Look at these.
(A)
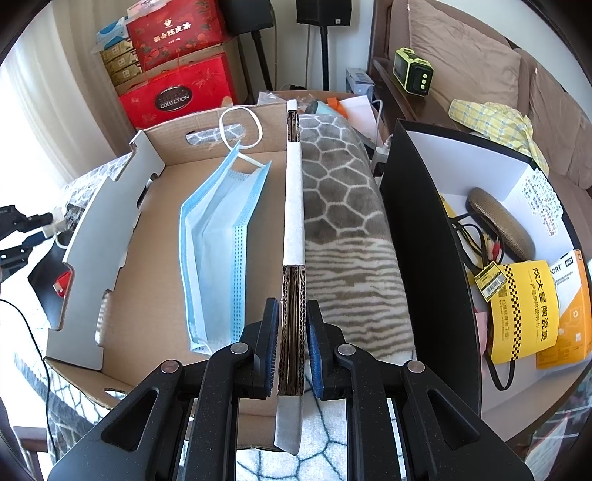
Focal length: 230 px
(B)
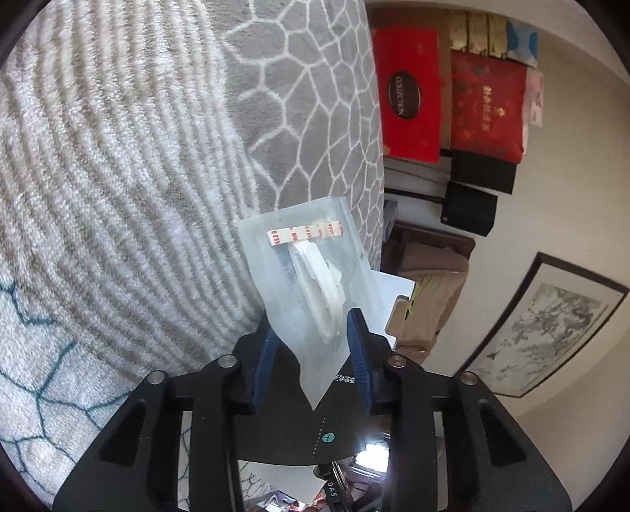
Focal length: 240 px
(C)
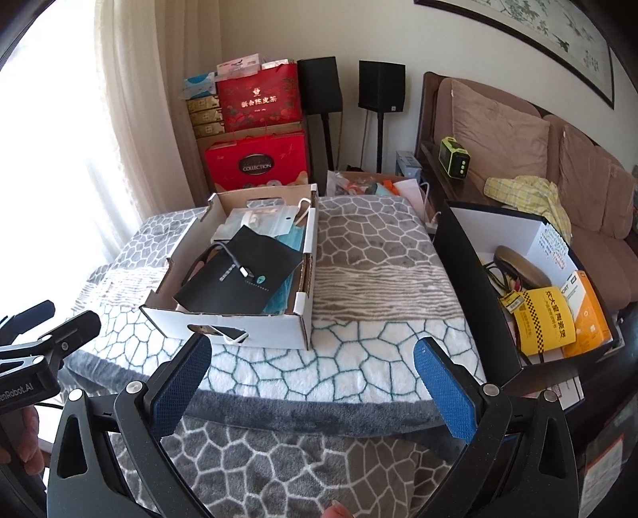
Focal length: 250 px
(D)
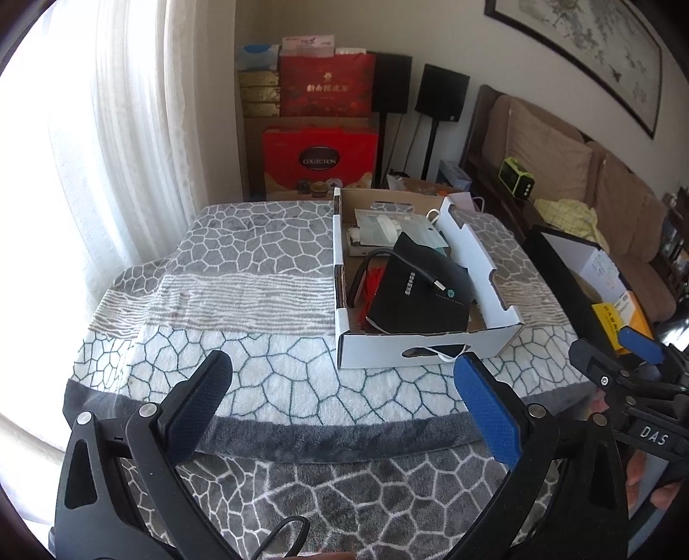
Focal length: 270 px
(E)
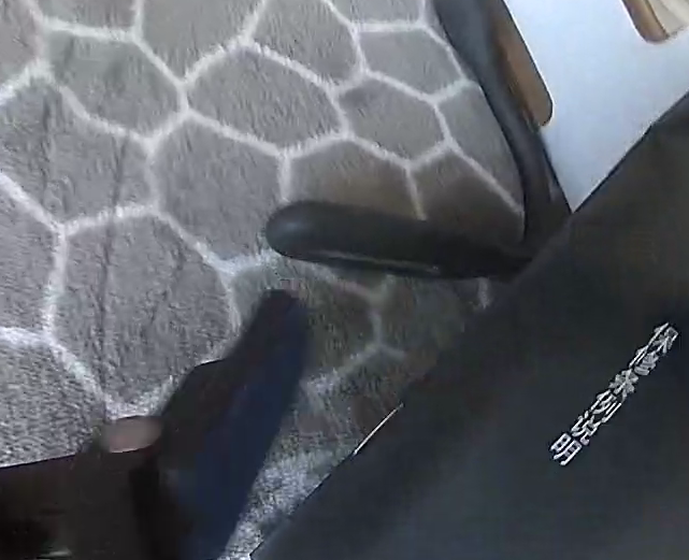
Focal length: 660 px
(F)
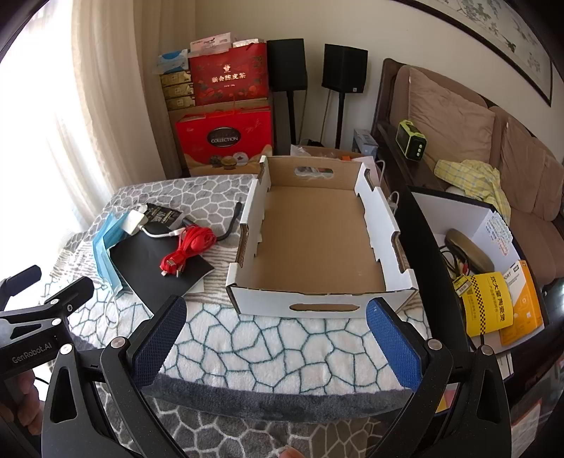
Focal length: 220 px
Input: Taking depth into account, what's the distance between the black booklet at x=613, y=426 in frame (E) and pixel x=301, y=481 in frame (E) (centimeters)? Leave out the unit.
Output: 6
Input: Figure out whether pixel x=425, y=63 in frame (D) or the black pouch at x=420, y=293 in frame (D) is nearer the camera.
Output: black pouch at x=420, y=293 in frame (D)
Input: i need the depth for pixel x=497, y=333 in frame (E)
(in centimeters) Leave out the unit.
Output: 12
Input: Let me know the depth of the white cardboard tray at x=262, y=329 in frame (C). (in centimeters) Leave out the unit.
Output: 22
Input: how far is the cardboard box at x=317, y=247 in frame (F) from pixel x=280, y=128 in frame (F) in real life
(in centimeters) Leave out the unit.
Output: 90
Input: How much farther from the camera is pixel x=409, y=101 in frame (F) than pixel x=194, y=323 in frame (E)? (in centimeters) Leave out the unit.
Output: 57
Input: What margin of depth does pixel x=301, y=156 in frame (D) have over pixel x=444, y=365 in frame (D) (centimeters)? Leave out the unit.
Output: 45
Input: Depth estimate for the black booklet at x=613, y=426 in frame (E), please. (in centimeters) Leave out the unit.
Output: 12
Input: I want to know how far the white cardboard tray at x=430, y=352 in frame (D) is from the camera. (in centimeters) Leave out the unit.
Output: 23
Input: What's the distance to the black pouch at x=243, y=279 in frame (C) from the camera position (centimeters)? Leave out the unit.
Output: 27
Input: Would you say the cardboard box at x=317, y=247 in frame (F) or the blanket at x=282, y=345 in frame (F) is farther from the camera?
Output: cardboard box
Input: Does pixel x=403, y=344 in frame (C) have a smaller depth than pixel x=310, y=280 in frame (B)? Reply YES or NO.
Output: NO
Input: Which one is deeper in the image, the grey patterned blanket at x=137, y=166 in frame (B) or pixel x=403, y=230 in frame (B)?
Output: pixel x=403, y=230 in frame (B)
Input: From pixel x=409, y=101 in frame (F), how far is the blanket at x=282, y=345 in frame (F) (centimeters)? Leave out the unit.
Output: 104
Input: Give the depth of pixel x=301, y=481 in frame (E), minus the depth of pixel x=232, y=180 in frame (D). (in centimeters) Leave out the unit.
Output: -48
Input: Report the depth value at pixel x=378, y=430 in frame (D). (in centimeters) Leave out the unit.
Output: 20
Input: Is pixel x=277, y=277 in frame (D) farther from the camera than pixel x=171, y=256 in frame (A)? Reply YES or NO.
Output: YES
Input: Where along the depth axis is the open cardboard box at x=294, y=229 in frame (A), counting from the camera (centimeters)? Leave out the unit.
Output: 11
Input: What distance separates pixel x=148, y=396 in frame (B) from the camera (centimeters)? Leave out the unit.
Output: 5
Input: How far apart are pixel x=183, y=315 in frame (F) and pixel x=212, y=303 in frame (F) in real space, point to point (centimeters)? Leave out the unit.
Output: 15
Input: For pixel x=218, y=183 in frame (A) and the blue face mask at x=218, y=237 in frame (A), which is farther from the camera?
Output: pixel x=218, y=183 in frame (A)
